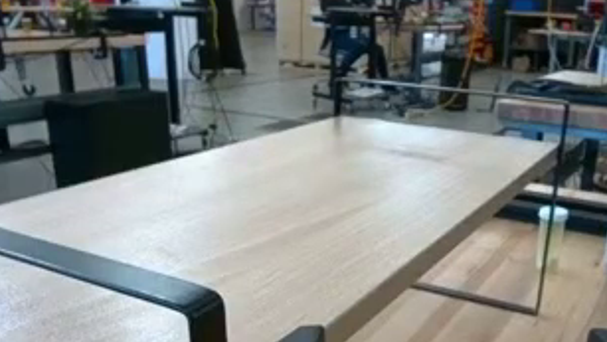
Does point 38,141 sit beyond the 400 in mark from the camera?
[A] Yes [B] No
[B]
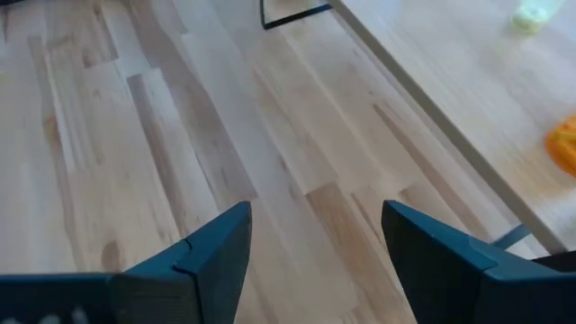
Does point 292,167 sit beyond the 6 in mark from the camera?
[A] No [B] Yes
[B]
